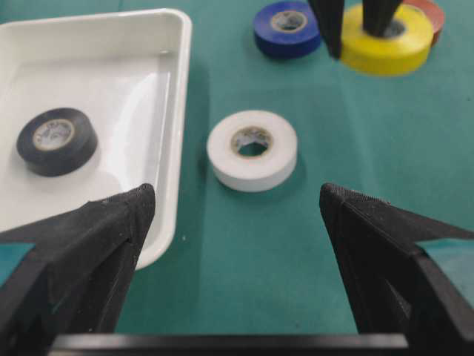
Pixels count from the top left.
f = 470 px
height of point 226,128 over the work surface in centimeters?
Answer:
Its height is 1.9 cm.
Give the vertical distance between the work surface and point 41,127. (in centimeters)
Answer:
Its height is 2.3 cm.
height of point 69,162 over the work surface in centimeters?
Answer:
Its height is 1.5 cm.
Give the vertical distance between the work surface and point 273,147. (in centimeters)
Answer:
Its height is 2.0 cm.
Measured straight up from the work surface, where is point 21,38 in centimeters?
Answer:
It's 3.2 cm up.
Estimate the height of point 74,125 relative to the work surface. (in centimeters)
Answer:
It's 2.4 cm up.
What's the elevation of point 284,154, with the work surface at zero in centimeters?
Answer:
Its height is 2.0 cm.
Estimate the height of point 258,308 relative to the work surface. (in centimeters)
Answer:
It's 0.0 cm up.
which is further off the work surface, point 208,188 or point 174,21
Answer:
Point 174,21 is higher.
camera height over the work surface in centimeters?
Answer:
The camera is at 32.2 cm.
